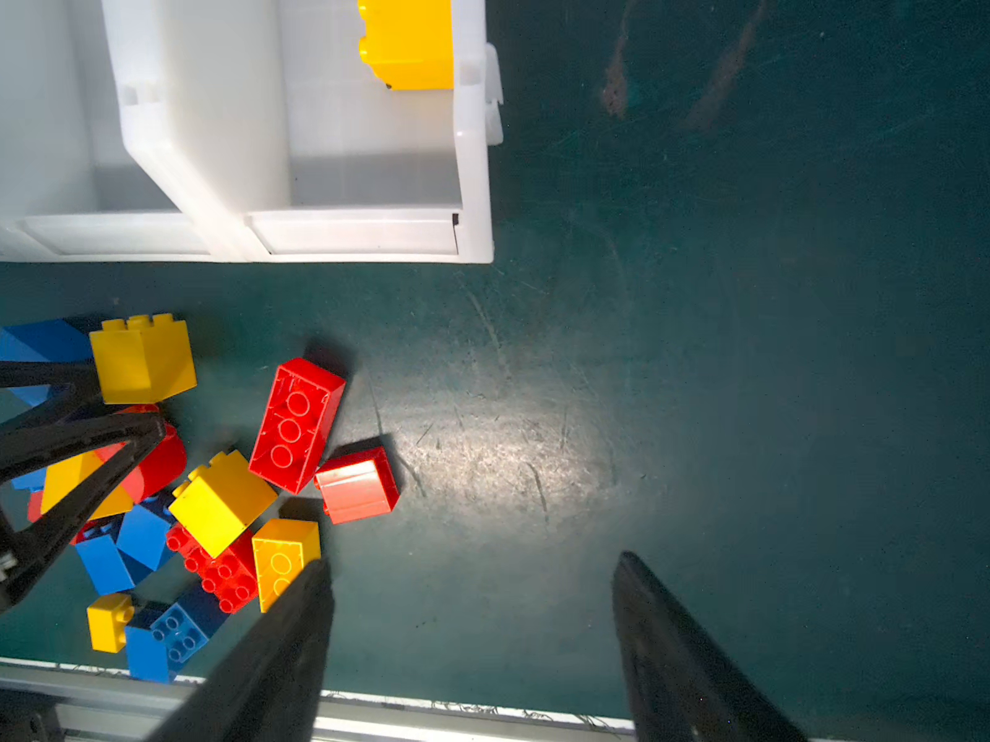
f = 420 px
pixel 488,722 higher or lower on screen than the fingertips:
Lower
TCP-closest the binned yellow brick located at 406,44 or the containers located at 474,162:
The containers
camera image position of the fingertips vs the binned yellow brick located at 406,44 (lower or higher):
Lower
